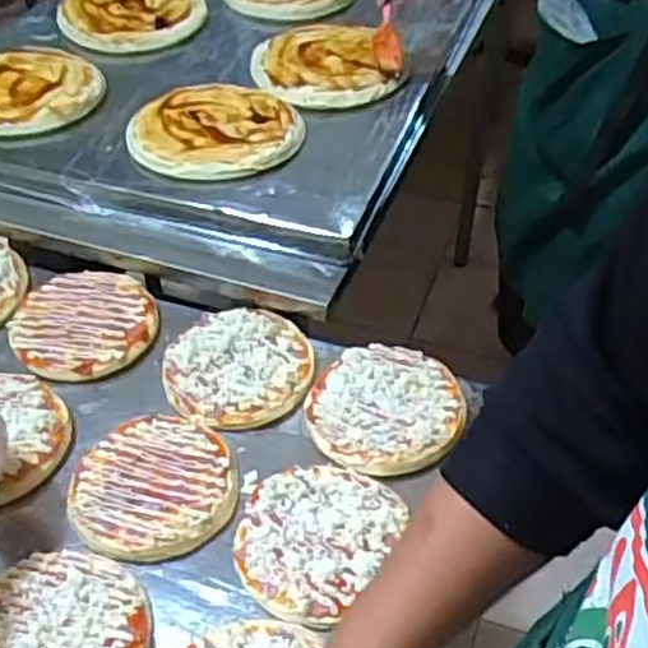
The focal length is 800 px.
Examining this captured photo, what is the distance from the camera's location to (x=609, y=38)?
0.997m

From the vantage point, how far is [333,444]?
736 mm

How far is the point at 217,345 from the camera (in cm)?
81.7

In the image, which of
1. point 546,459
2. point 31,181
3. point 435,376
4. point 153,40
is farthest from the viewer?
point 153,40

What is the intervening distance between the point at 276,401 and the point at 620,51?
61.8 centimetres

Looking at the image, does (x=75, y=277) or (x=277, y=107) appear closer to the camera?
(x=75, y=277)

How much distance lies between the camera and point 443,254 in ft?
6.871

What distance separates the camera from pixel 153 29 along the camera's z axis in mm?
1185

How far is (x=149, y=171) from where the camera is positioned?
94.0 cm

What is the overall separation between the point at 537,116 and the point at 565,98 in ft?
0.169

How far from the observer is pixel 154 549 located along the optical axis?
661 millimetres

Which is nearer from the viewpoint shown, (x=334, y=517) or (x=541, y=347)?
(x=541, y=347)

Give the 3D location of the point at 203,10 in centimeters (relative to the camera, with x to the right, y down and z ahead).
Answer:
(-17.6, -45.6, 122.9)

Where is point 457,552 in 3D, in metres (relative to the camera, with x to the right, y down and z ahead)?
(0.065, 0.112, 0.378)

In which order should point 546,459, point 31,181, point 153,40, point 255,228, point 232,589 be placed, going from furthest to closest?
point 153,40
point 31,181
point 255,228
point 232,589
point 546,459

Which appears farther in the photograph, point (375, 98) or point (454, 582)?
point (375, 98)

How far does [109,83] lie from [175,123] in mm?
201

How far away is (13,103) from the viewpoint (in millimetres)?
1032

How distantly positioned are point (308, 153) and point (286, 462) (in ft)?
1.295

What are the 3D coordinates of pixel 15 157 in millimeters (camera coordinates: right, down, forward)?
(-369, -197, 991)

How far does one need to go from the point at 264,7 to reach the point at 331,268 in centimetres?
55.7

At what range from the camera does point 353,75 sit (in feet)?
3.490

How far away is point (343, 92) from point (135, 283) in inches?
14.75
